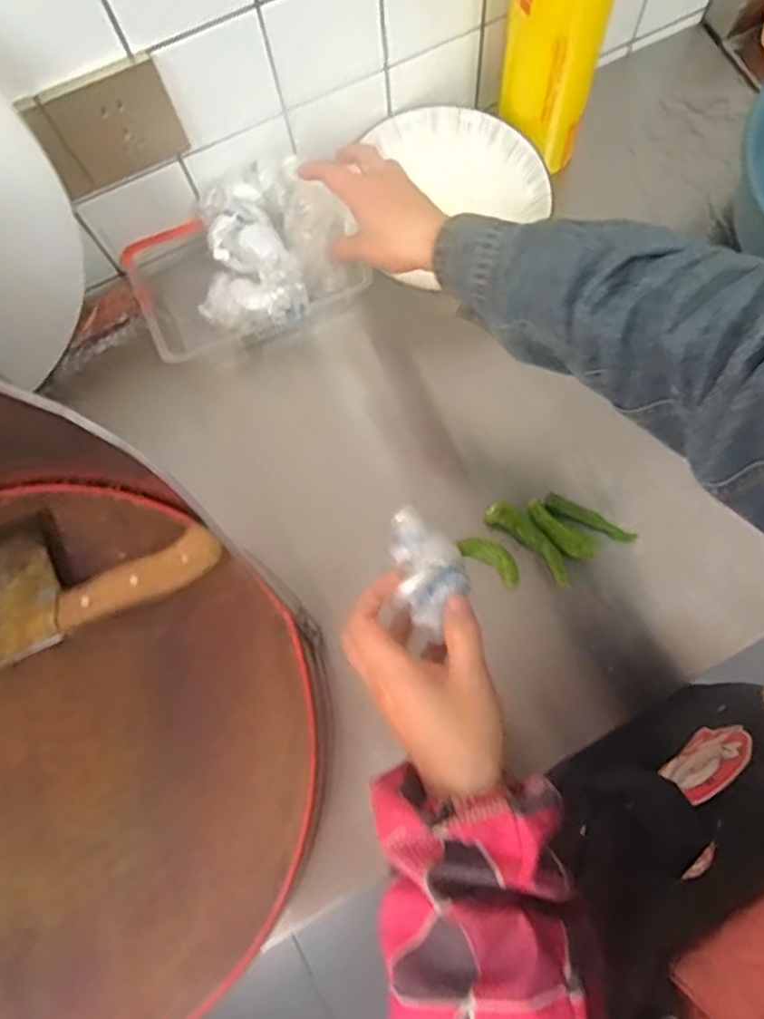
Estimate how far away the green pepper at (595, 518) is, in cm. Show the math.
Edge pixels: (543, 499), (636, 539)
Actual size: about 9.3 cm
Size in pixels = sqrt((636 - 543)^2 + (539 - 499)^2) = 101 px
Focal length: about 690 px
Distance from the camera = focal length * actual size / size in pixels = 690 * 9.3 / 101 = 63.5 cm
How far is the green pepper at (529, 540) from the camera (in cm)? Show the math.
Edge pixels: (485, 512), (569, 582)
Actual size: about 9.8 cm
Size in pixels = sqrt((569 - 485)^2 + (582 - 512)^2) = 109 px
Distance from the camera = focal length * actual size / size in pixels = 690 * 9.8 / 109 = 62.0 cm
